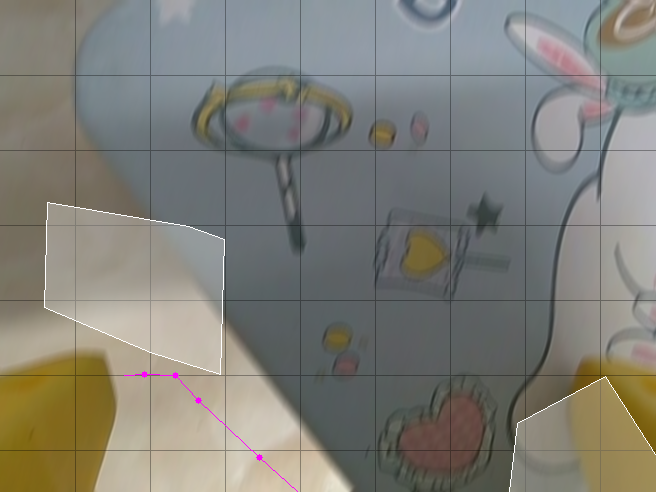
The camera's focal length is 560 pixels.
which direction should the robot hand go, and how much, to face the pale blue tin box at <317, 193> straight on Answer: left 0.4 centimeters and up 3.4 centimeters
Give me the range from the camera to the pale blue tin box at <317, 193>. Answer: approx. 8.2 centimeters
